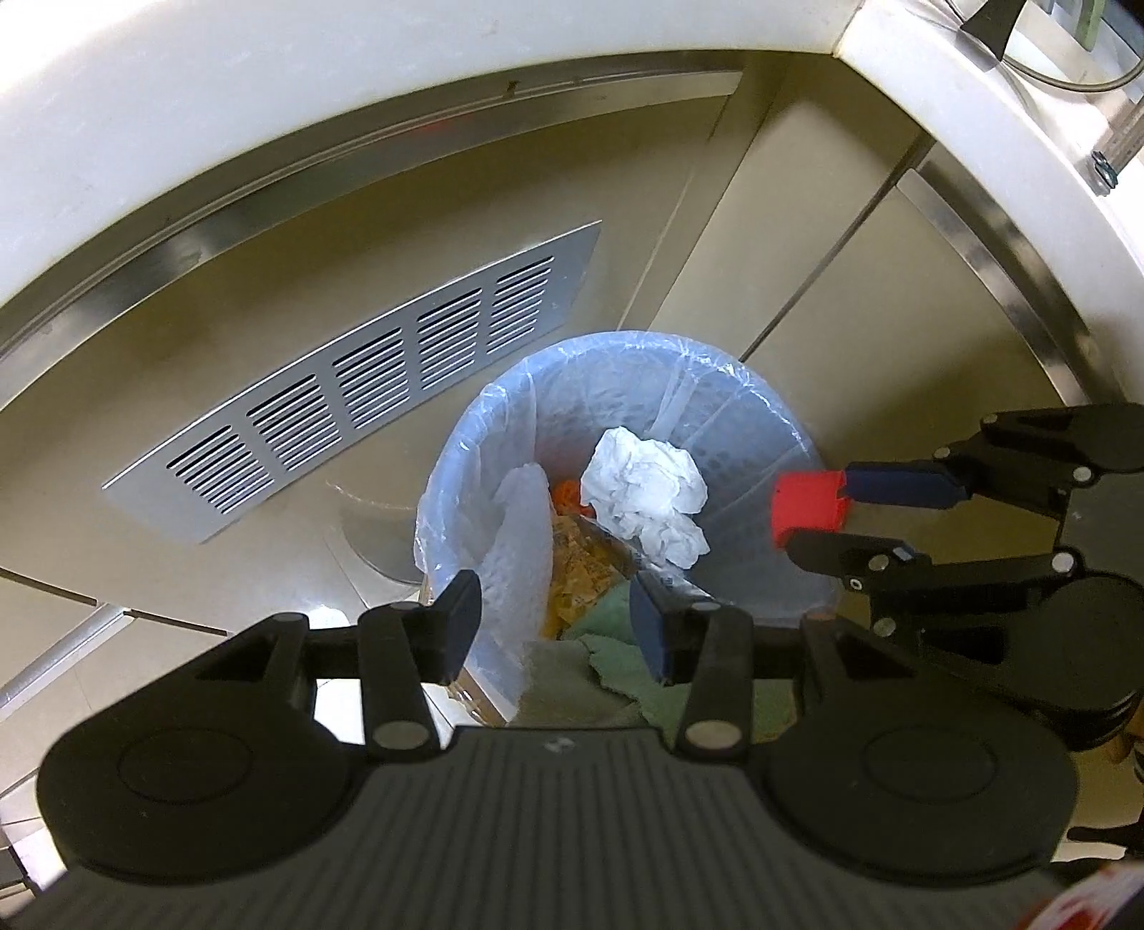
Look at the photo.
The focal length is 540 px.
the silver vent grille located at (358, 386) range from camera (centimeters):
20.9
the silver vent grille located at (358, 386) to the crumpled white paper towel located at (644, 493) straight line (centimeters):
21.4
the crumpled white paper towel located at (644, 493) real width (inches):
3.6
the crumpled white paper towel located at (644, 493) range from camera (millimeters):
363
